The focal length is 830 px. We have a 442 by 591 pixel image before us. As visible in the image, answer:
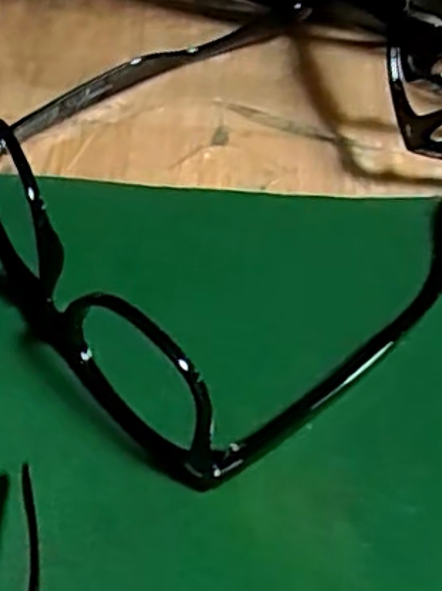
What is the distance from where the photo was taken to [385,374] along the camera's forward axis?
0.29 m

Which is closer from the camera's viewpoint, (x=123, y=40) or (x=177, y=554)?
(x=177, y=554)

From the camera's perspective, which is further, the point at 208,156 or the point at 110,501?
the point at 208,156

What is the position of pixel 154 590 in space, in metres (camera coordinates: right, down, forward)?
(-0.020, 0.085, 0.259)

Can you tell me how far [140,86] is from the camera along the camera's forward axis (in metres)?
0.34

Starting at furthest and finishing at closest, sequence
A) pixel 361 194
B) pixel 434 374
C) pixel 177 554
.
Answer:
pixel 361 194, pixel 434 374, pixel 177 554

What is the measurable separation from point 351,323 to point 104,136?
4.77 inches

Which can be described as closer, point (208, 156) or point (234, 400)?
point (234, 400)

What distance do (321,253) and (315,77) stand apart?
0.09 meters

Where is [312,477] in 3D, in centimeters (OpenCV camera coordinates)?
(2.8, 5.6, 27.5)

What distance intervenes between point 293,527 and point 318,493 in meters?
0.01

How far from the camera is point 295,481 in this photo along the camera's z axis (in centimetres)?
27.4

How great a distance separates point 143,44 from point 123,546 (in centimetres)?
20.1

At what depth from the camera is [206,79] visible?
13.35 inches

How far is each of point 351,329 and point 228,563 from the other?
0.09 m

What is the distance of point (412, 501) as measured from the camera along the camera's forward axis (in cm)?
27.6

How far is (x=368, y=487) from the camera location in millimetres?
276

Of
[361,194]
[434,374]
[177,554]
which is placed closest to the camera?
[177,554]

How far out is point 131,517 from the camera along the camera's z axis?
10.45 inches

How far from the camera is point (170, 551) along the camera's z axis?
0.26 m

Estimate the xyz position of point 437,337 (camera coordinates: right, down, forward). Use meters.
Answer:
(0.074, 0.013, 0.298)

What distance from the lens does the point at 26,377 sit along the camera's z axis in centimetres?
28.2

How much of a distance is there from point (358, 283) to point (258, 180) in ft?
0.19
